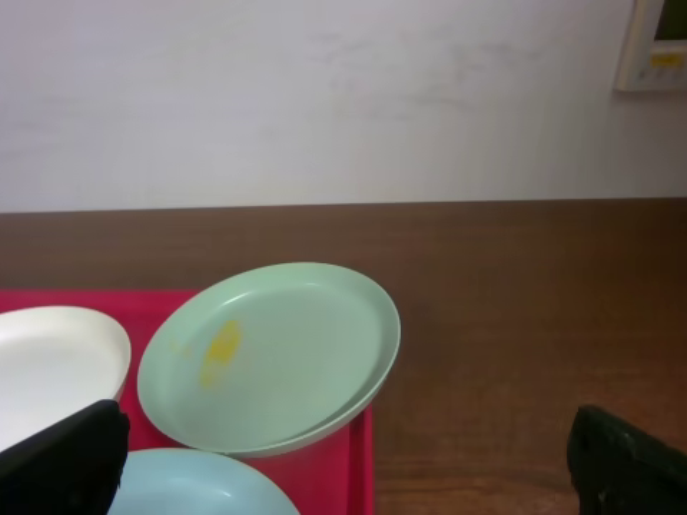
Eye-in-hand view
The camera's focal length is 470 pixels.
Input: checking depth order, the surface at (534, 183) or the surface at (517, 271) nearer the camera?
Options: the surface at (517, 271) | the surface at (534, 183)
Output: the surface at (517, 271)
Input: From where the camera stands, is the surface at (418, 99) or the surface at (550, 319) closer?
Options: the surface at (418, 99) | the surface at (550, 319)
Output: the surface at (550, 319)
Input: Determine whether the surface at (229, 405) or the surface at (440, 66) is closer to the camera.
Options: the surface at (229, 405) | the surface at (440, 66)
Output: the surface at (229, 405)
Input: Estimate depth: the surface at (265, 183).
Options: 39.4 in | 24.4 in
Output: 24.4 in
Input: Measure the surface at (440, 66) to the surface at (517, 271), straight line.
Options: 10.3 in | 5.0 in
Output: 10.3 in
